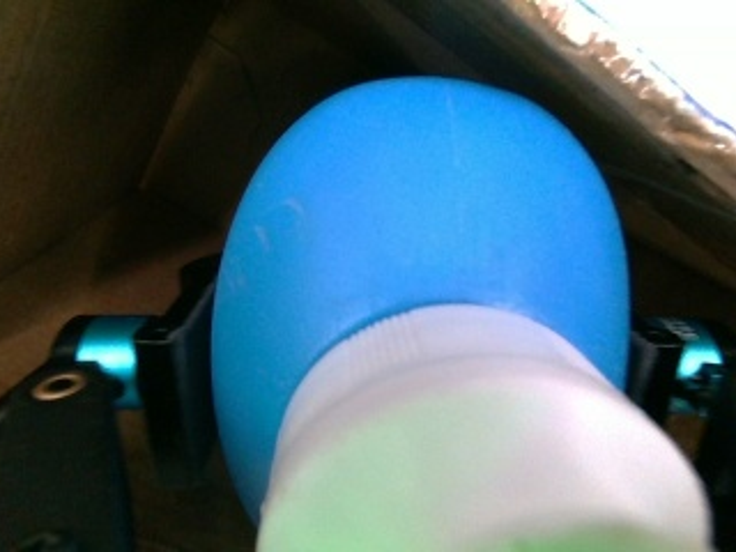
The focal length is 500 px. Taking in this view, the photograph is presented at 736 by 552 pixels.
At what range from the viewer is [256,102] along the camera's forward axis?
0.196 metres

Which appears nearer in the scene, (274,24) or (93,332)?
(93,332)

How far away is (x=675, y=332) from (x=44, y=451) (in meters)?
0.112

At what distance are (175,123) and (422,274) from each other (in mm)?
157

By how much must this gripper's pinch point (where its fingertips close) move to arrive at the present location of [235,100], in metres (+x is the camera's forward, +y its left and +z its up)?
(0.081, 0.056, 0.077)

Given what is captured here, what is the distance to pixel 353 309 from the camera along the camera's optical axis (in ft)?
0.252

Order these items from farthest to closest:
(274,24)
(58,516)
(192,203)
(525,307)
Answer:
1. (192,203)
2. (274,24)
3. (525,307)
4. (58,516)

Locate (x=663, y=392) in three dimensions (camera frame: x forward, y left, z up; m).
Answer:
(0.099, -0.057, -0.022)

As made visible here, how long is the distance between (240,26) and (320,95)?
39mm

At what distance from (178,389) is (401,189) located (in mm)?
54

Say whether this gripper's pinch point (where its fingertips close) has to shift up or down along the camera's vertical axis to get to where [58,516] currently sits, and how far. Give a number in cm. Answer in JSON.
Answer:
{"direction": "down", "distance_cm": 2.1}

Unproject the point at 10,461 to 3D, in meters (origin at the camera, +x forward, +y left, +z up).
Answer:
(0.064, 0.048, -0.025)

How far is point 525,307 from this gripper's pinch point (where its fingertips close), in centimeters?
4.0

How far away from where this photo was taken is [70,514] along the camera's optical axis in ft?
0.188

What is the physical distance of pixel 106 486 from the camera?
61 mm

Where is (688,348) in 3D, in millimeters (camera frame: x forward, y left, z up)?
(99, -62, -14)

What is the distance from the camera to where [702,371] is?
9.7 cm

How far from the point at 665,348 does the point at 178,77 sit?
0.559ft

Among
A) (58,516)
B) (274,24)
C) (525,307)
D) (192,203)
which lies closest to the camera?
(58,516)

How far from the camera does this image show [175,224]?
193 millimetres

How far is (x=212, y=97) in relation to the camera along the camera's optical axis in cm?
19.3

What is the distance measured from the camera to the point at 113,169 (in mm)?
157

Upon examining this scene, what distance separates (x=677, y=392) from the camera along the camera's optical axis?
0.099m

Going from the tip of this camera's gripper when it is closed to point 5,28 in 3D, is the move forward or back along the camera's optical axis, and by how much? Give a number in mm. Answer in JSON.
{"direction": "back", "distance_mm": 42}
